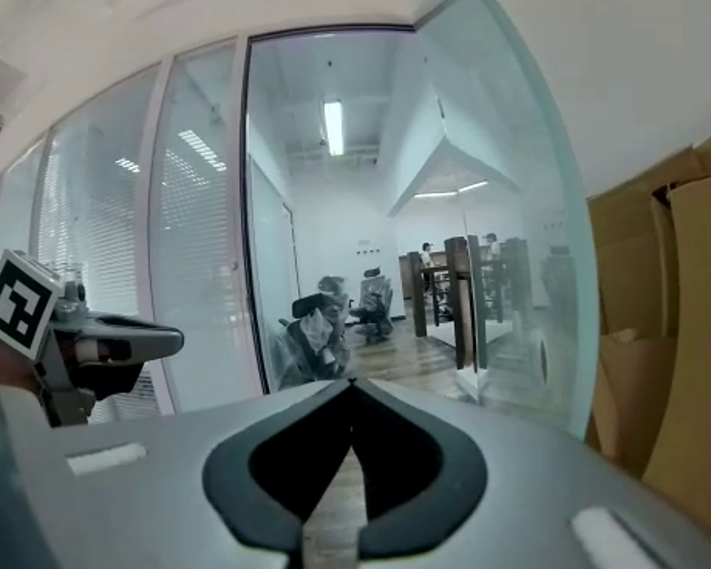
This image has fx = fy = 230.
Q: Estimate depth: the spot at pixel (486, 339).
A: ~0.779 m
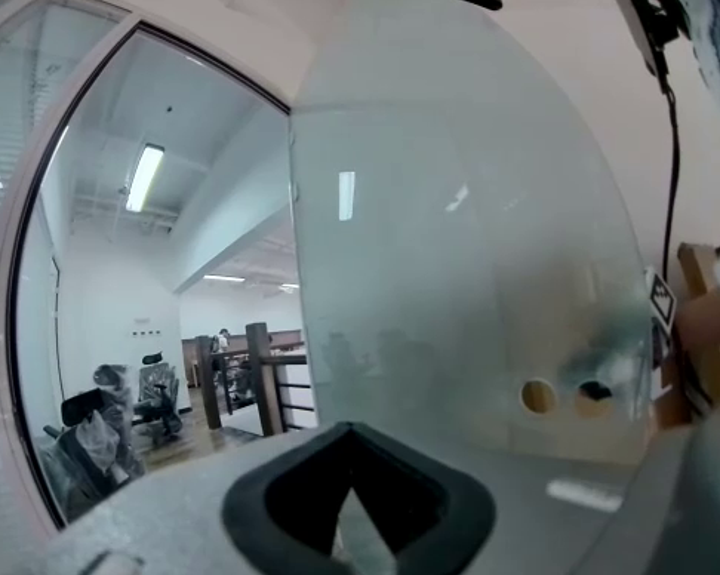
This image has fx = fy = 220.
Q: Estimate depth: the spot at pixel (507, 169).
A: ~0.511 m
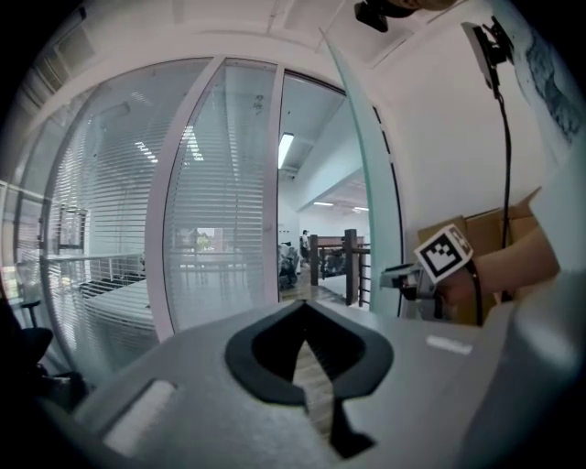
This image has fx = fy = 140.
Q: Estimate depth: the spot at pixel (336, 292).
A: ~2.486 m
